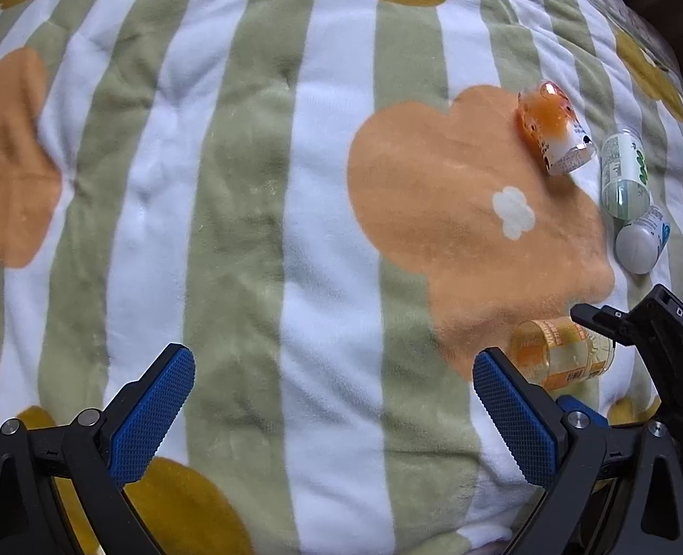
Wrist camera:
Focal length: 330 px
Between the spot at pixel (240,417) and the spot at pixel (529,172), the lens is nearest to the spot at pixel (240,417).
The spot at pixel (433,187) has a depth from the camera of 24.6cm.
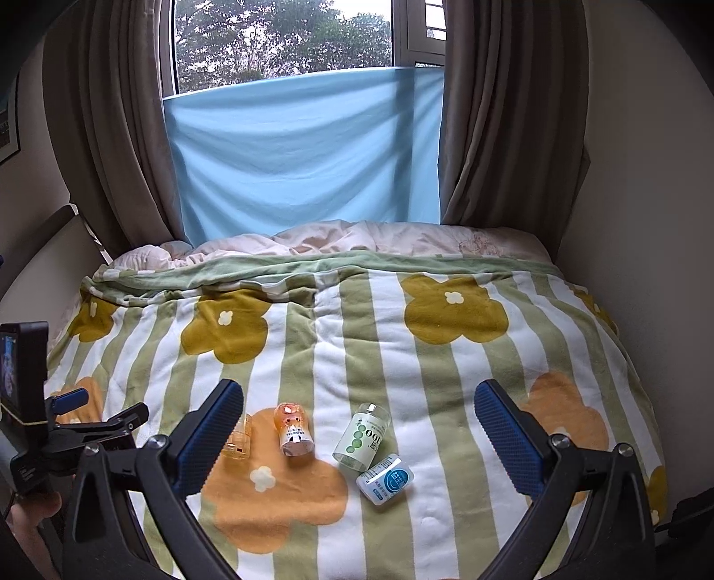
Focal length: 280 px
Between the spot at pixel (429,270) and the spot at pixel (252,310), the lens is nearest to the spot at pixel (252,310).
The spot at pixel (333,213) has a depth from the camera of 107.9cm.
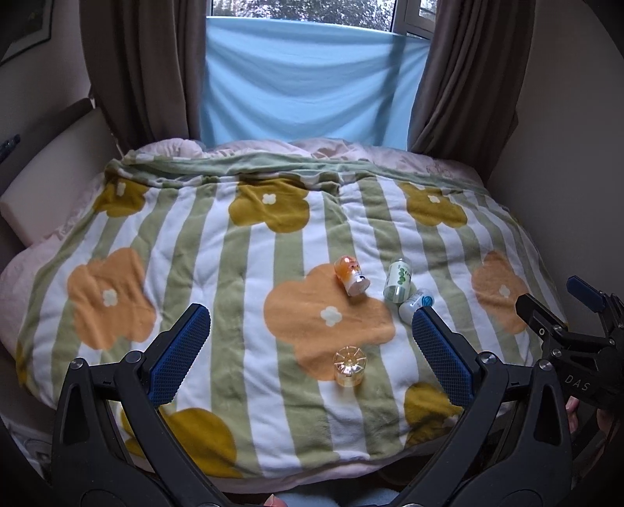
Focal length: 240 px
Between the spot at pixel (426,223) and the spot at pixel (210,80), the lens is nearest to the spot at pixel (426,223).
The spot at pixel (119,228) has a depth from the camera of 53.6cm.
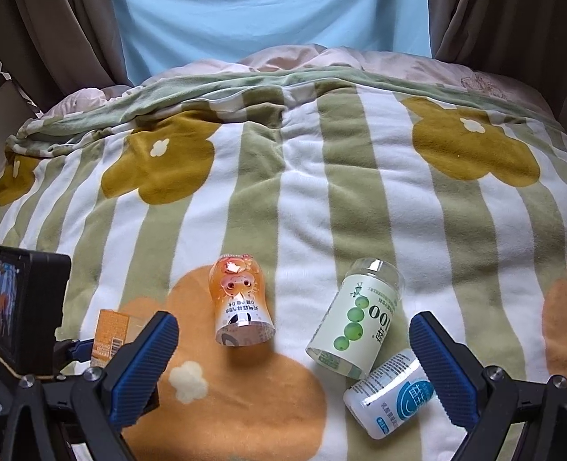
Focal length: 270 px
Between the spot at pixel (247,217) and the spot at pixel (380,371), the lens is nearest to the spot at pixel (380,371).
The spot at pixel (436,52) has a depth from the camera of 62.3cm.
